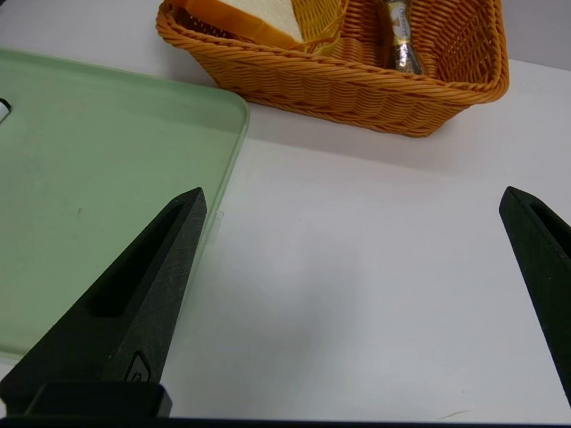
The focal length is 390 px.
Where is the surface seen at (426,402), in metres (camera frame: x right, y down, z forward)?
(0.096, 0.129, 0.253)

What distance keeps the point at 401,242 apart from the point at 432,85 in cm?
12.7

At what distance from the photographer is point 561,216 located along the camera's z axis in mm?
337

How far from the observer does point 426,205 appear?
0.337 meters

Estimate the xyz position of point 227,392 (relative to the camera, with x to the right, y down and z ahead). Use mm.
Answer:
(-37, 117, 255)

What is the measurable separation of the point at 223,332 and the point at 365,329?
102mm

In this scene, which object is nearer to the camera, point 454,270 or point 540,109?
point 454,270

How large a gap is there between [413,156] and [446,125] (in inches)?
2.44

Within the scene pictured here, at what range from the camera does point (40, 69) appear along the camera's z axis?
40.6 centimetres

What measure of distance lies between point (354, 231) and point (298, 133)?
11.7cm

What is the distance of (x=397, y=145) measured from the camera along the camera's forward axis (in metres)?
0.373

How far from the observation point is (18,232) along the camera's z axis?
312mm

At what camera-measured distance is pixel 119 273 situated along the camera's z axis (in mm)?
85

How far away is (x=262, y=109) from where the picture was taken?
0.392m

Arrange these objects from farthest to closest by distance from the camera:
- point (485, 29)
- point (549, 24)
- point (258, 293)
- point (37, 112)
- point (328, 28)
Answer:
point (549, 24), point (37, 112), point (485, 29), point (328, 28), point (258, 293)

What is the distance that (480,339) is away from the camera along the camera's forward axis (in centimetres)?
27.6

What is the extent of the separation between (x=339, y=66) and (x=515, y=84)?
0.267m

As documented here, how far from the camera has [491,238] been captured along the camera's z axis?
0.322m

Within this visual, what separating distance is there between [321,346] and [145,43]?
37.2 centimetres

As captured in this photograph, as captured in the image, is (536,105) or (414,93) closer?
(414,93)

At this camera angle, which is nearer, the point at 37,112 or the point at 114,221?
the point at 114,221

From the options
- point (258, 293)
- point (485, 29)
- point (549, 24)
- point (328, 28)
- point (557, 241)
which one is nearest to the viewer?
point (557, 241)

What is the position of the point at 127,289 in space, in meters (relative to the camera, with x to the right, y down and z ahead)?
(-0.034, 0.016, 0.085)
